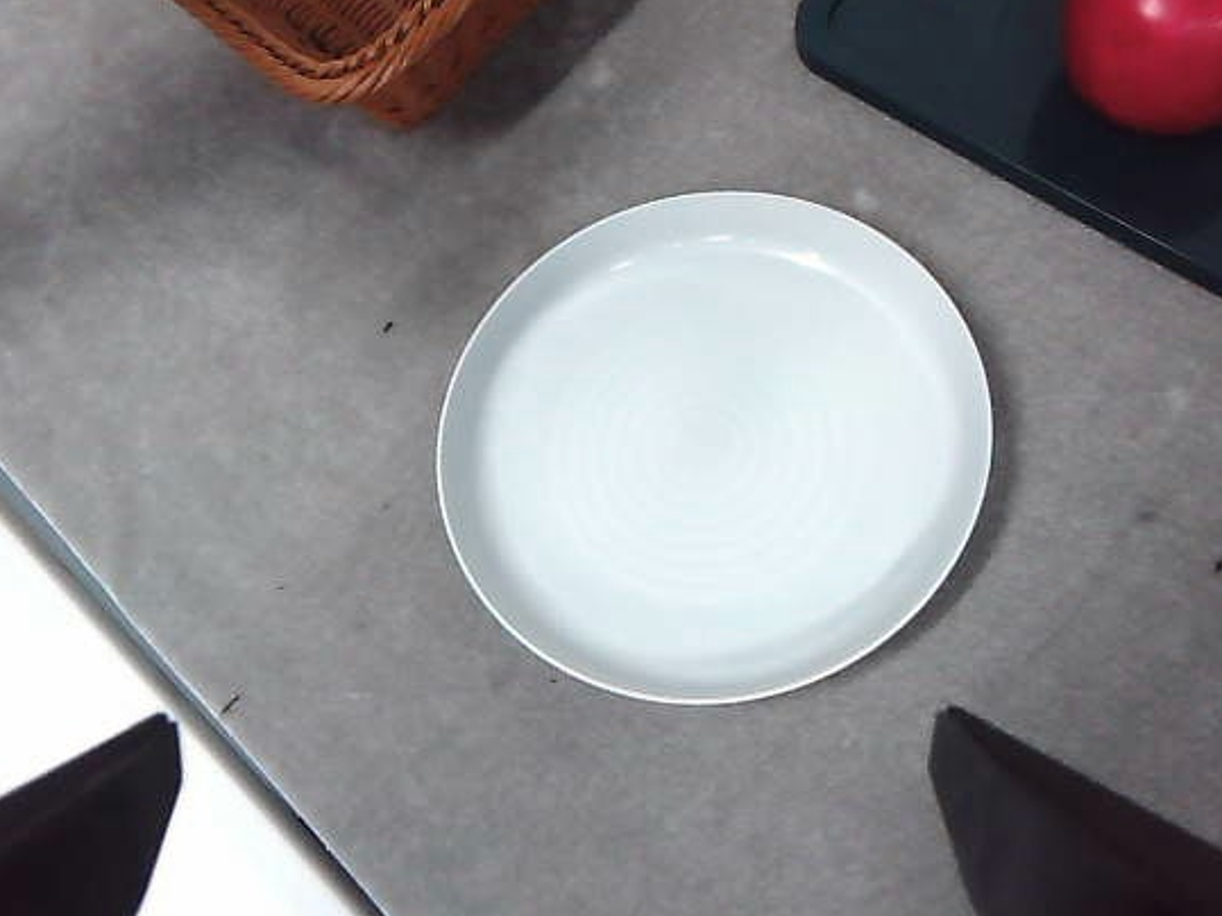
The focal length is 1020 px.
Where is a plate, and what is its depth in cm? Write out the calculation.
Position in the image: (717, 443)
Opposite edges: (438, 447), (991, 447)
Apparent span = 991 - 438 = 553 px
Actual span ≈ 18.6 cm
Distance = focal length * actual span / apparent span = 1020 * 18.6 / 553 = 34.3 cm
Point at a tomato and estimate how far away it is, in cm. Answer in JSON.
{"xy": [1170, 35], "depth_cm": 30.4}
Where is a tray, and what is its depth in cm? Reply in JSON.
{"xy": [946, 73], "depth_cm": 38.2}
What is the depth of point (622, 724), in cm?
33.9
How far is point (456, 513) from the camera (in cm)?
36.1
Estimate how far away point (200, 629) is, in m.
0.39
